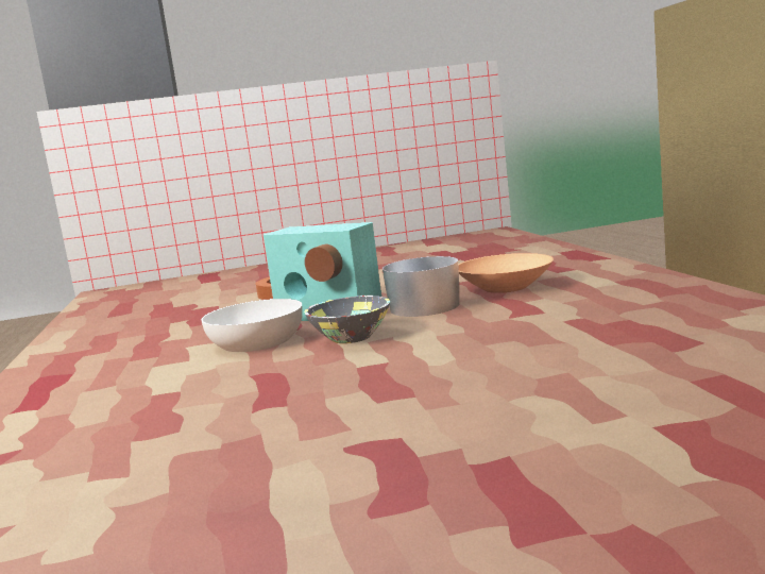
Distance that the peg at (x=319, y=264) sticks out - 22 mm
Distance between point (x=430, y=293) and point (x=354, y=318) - 156 mm
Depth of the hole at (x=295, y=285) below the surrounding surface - 46 mm
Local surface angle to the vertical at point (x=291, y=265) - 0 degrees
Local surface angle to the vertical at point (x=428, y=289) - 3 degrees
